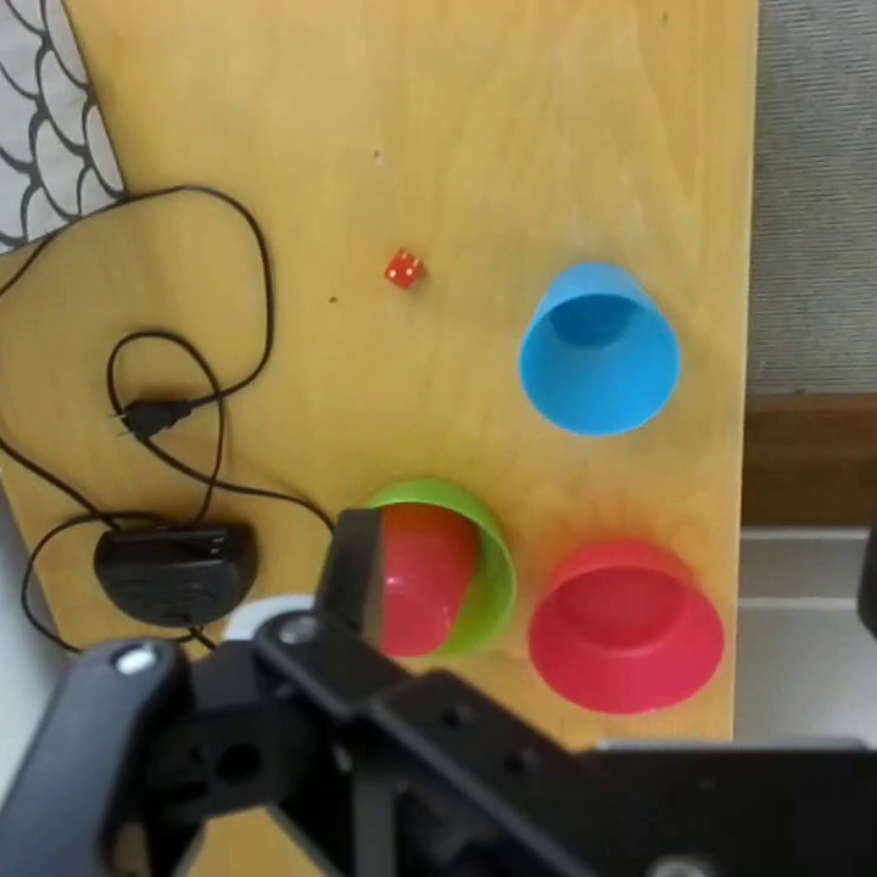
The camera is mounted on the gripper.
- Estimate the camera's range to the green bowl at (489, 598).
- 579 mm
- I'm about to grab the red cup at (624, 623). How wide is it?
- 113 mm
- How far away from the viewer does the red cup at (624, 623) sit?
- 598 mm
- Give me the range from the camera to the small red die at (402, 272).
- 494 mm
